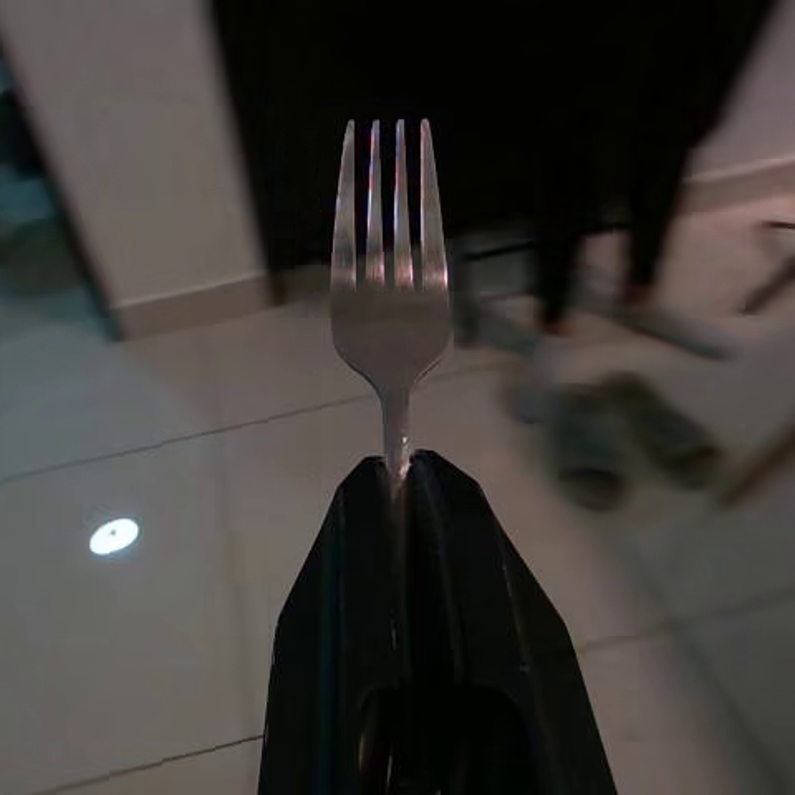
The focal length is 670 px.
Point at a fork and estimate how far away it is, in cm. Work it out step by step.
Location: (390, 310)
Edge pixels: (332, 313), (448, 307)
Size in pixels = sqrt((448 - 332)^2 + (313 - 307)^2) = 116 px
Actual size ≈ 2.1 cm
Distance = focal length * actual size / size in pixels = 670 * 2.1 / 116 = 12.1 cm
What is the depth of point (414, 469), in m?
0.095
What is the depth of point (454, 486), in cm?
9.2
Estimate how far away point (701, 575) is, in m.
0.882
